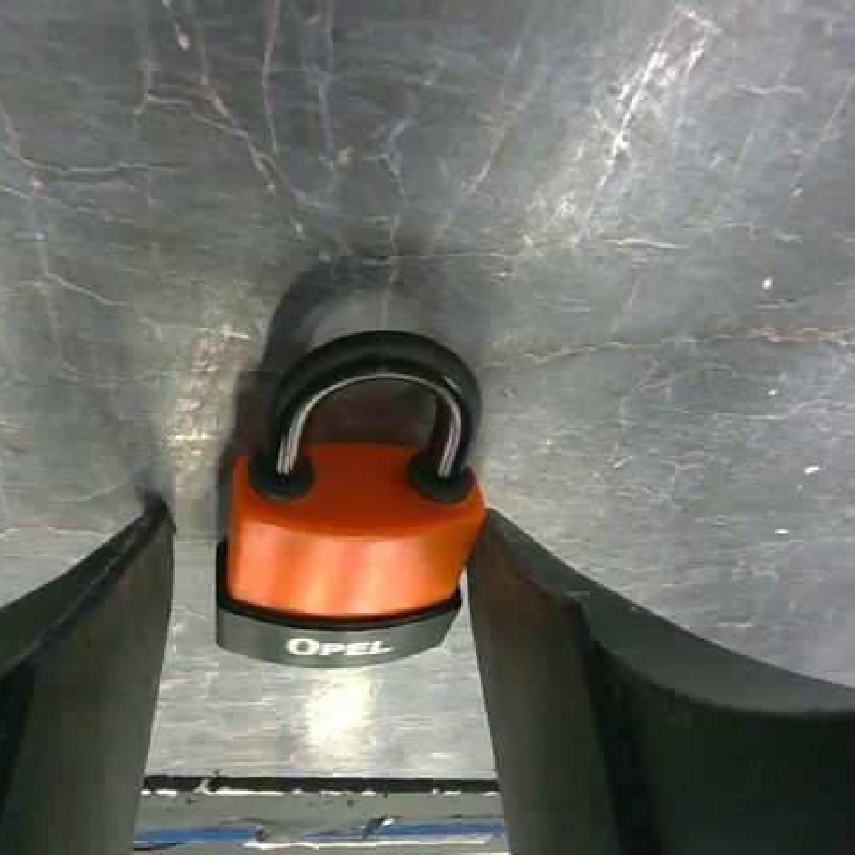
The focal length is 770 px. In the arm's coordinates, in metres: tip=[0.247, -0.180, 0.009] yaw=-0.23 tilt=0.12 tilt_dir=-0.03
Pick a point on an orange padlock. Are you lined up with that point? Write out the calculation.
Orange padlock: pixel (358, 515)
Going straight down, the gripper lands at: (320, 525)
Error right in the picture ≈ 0.005 m
Error up in the picture ≈ 0.024 m
Picture right, in the arm's axes = (cos(yaw), sin(yaw)) = (cos(-0.23), sin(-0.23)) = (0.974, -0.228)
Picture up, in the arm's axes = (-sin(yaw), cos(yaw)) = (0.228, 0.974)
Move = error right · picture right + error up · picture up = 0.005 · (0.974, -0.228) + 0.024 · (0.228, 0.974) = (0.010, 0.022) m
Goal = tip + move = (0.247, -0.180) + (0.010, 0.022) = (0.257, -0.158) m
Length of the move = √(0.010² + 0.022²) = 0.024 m
Lined up (within 0.02 m)? 0.024 ≥ 0.02, so no
